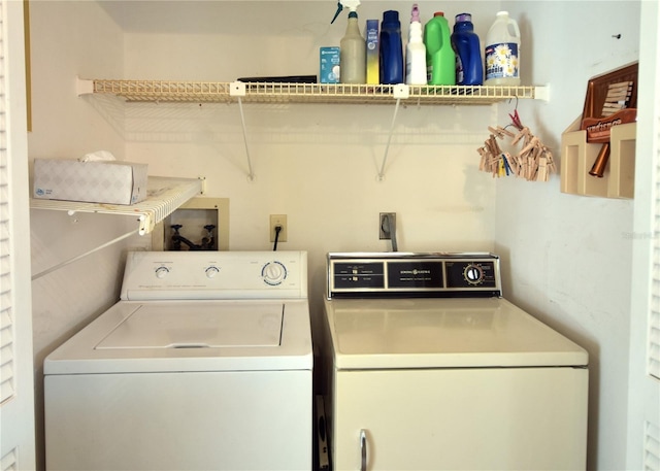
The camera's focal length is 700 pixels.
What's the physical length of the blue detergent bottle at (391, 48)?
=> around 0.8 feet
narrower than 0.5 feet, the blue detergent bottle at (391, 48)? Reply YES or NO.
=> YES
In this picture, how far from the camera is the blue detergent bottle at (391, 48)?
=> around 7.4 feet
